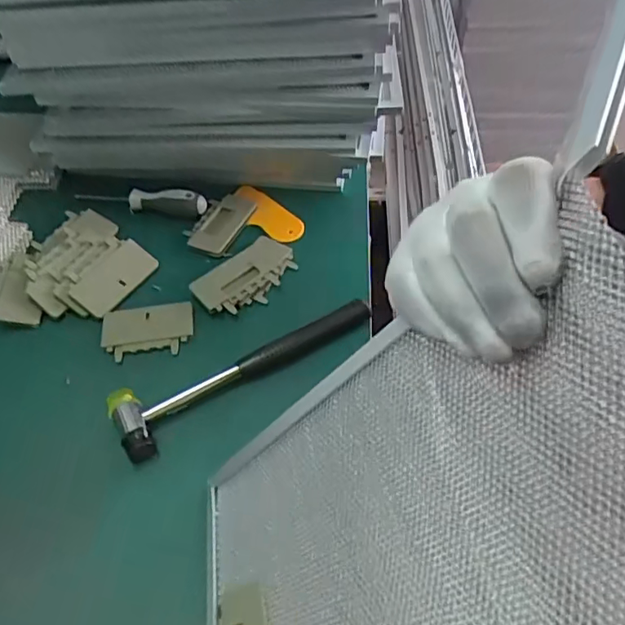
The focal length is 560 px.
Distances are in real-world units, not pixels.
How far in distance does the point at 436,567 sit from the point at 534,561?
5.1 centimetres

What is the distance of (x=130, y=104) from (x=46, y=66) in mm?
75

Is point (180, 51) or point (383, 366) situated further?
point (180, 51)

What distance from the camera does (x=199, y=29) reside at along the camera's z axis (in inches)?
17.89

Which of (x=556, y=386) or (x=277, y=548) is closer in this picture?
(x=556, y=386)

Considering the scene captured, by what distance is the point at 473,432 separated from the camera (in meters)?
0.253

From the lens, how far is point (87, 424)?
0.492 metres

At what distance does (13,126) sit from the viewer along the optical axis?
643mm

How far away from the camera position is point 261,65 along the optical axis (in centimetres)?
50.6

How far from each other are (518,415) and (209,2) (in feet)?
1.208

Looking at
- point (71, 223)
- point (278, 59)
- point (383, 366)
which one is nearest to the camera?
point (383, 366)

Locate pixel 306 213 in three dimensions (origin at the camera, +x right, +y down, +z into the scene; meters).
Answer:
(-0.008, -0.124, 0.704)

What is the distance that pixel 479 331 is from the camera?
0.232 m

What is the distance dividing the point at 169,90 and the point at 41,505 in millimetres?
373

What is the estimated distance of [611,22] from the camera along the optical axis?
1296 mm

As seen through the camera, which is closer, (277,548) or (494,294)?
(494,294)

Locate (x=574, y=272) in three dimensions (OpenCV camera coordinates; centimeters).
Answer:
(10.1, -1.6, 21.7)

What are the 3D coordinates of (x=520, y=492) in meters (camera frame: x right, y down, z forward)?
(0.085, 0.074, 0.231)

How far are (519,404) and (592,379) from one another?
34 millimetres

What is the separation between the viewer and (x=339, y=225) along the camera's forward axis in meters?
0.729

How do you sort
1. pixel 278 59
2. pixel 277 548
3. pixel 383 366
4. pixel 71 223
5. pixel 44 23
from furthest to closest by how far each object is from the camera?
1. pixel 71 223
2. pixel 278 59
3. pixel 44 23
4. pixel 277 548
5. pixel 383 366

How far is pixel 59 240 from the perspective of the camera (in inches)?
23.11

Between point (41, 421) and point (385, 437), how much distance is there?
1.118 feet
